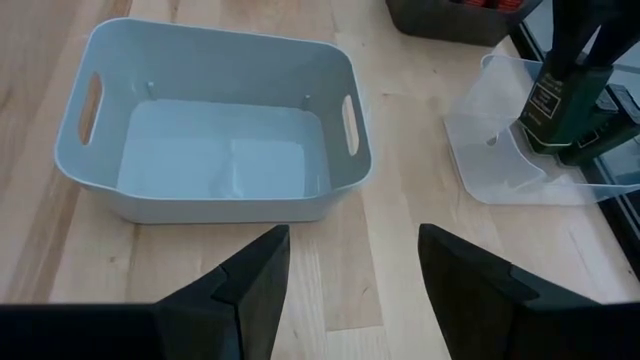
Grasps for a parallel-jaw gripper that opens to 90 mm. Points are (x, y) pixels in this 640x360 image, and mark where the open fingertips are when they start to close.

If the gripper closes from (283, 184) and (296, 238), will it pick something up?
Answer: Yes

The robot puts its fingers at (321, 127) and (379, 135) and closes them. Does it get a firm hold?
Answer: Yes

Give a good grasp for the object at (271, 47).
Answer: [[214, 248], [223, 187]]

